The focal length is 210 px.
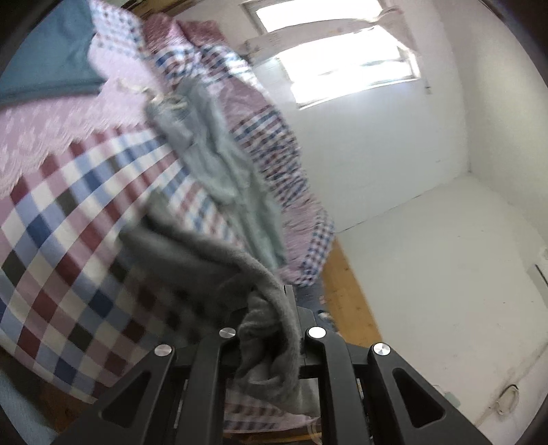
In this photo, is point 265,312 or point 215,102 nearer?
point 265,312

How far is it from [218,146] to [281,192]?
0.52 metres

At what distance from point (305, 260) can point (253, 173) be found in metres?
0.52

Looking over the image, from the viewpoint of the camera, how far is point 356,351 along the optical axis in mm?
73

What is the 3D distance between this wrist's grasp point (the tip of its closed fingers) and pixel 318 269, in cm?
105.0

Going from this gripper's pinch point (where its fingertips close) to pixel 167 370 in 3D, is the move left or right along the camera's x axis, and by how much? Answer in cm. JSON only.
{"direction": "left", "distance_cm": 3.6}

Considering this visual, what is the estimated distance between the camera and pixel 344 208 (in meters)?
1.78

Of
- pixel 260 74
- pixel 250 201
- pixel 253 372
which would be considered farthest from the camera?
pixel 260 74

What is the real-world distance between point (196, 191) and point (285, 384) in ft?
1.62

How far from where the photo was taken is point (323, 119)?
4.291 ft

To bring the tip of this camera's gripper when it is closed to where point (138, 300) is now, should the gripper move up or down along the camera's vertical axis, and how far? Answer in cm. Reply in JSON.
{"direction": "down", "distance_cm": 3.8}

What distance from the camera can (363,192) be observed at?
1.69m

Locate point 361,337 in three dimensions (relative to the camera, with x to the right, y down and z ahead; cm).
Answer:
(56.6, 61.3, 111.4)

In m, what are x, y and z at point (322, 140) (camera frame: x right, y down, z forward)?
(0.392, -0.717, 1.405)

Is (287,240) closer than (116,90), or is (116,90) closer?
(116,90)

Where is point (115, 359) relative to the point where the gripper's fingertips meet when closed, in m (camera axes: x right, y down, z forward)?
(-0.165, 0.096, 0.022)

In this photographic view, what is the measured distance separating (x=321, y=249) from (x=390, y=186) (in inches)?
43.62

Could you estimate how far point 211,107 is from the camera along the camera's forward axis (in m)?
0.57

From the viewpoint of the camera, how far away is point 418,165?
5.067 feet

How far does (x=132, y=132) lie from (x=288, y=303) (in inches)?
14.77

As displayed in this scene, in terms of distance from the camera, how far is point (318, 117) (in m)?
1.30

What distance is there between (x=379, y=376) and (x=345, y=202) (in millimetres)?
1832

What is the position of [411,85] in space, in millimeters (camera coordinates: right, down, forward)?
(1169, -1255, 1083)

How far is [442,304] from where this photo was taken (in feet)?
3.29

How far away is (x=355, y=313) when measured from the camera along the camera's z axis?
4.102 ft

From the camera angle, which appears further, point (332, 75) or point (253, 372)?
point (332, 75)

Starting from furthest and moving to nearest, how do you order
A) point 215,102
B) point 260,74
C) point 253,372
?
point 260,74 → point 215,102 → point 253,372
